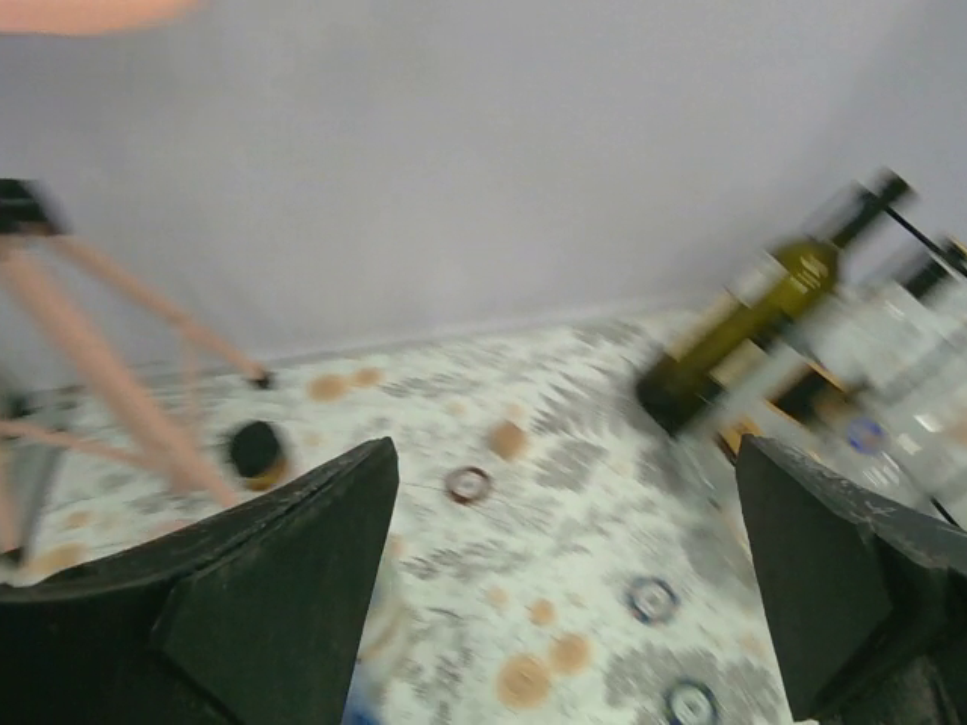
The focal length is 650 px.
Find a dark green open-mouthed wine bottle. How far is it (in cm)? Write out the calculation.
Location: (783, 286)
Edge pixels: (651, 416), (896, 177)
Size in pixels = sqrt((896 - 651)**2 + (416 - 177)**2) = 342 px
Real size ~ 29.0 cm
Depth = focal length * real size / size in pixels = 650 * 29.0 / 342 = 55.1 cm
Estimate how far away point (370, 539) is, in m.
0.129
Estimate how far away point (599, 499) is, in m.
0.589
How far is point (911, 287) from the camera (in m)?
0.497
